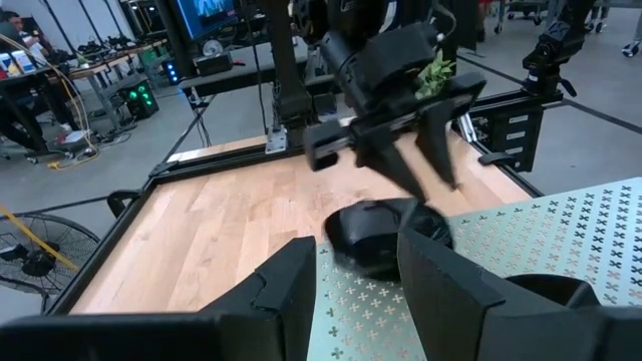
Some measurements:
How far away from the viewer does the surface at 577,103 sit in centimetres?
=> Approximately 267 centimeters
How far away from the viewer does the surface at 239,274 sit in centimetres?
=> Approximately 48 centimeters
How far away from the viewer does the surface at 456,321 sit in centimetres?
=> Approximately 7 centimeters
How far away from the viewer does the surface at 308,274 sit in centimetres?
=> Approximately 9 centimeters
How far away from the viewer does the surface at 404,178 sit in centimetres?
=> Approximately 28 centimeters
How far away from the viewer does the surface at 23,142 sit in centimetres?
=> Approximately 401 centimeters
